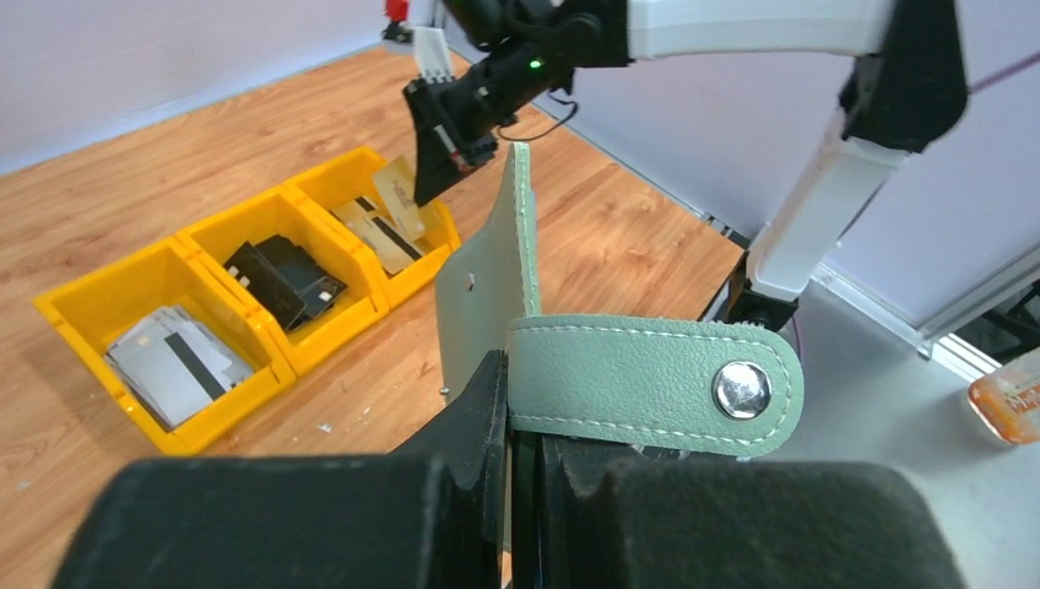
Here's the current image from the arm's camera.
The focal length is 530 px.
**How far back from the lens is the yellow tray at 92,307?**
Looks like 47.3 centimetres.

